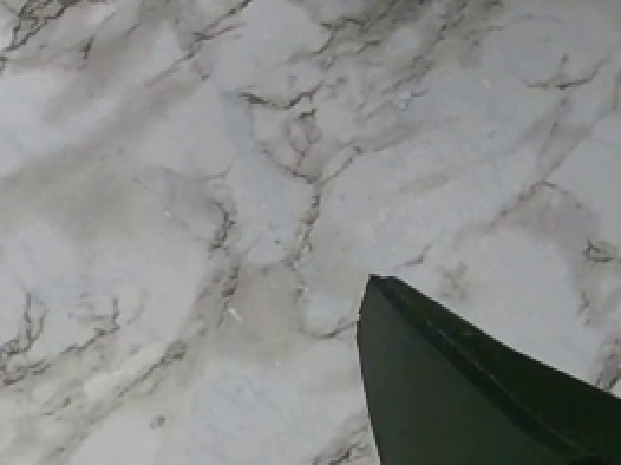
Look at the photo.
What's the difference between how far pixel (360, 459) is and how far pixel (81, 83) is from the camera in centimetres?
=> Just about 5.6 cm.
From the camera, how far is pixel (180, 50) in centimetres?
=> Pixel (180, 50) sits about 33.1 cm away.
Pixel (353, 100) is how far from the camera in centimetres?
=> It's about 35.3 cm away.
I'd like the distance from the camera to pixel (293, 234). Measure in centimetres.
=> Roughly 35.5 cm.
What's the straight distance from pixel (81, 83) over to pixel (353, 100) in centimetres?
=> About 10.2 cm.
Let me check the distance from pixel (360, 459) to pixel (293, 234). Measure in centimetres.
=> Approximately 9.5 cm.
